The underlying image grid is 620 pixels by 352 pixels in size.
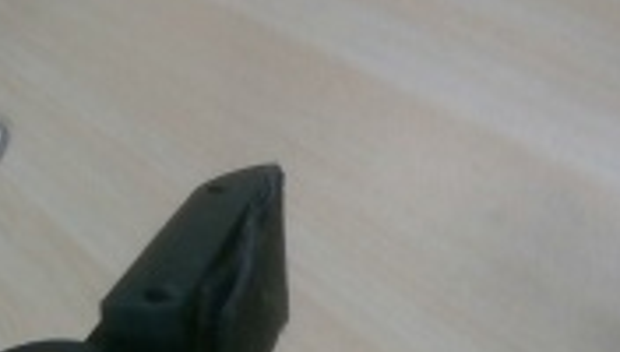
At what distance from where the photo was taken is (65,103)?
25.9cm

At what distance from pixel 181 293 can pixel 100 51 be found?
0.207m

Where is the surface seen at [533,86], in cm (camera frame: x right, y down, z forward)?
(5.3, -2.1, 17.7)

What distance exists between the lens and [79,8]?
11.10 inches

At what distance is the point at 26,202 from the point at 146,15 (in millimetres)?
70

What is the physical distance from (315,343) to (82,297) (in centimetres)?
7.3

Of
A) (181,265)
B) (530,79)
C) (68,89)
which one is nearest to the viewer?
(181,265)

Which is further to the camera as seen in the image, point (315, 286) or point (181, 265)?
point (315, 286)

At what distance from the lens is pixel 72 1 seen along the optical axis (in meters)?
0.287

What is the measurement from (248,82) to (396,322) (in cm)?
8.9

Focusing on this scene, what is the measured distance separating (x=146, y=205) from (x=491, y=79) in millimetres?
101

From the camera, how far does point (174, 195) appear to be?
0.710ft

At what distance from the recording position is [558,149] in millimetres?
166

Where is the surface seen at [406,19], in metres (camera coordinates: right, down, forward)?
(0.027, -0.043, 0.206)

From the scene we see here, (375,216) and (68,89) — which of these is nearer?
(375,216)

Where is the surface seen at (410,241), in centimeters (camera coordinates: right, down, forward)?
(2.3, 1.5, 17.4)

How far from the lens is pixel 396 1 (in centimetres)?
21.0

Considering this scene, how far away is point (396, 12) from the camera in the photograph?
0.208 metres

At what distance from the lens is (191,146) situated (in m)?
0.223

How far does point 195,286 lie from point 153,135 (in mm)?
164

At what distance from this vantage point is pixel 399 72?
19.9 cm

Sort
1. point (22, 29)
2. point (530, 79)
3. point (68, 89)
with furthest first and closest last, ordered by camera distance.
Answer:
point (22, 29)
point (68, 89)
point (530, 79)
